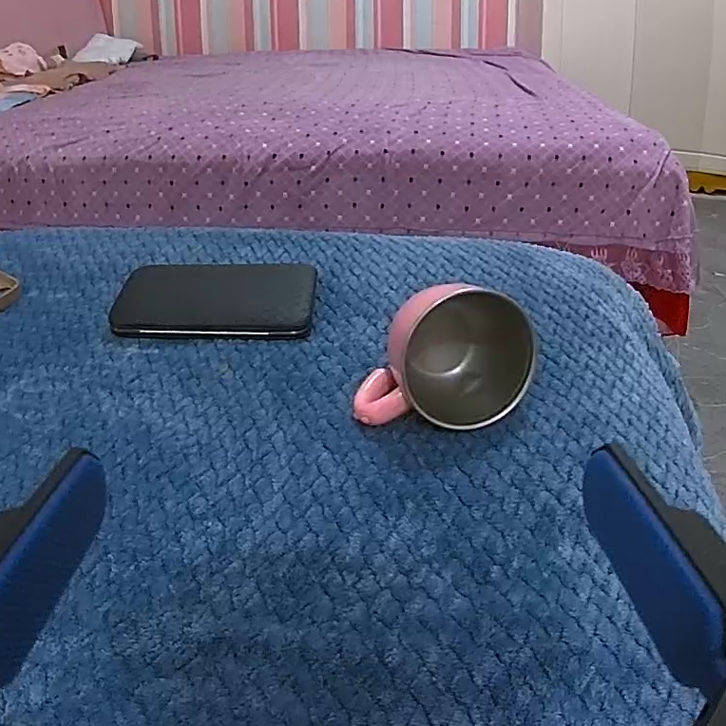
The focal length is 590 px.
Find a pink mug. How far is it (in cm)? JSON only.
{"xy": [458, 342], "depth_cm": 33.9}
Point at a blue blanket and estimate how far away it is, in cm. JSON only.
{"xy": [331, 651], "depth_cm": 20.2}
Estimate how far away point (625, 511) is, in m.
0.088
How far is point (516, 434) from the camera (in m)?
0.304
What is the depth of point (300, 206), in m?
1.062
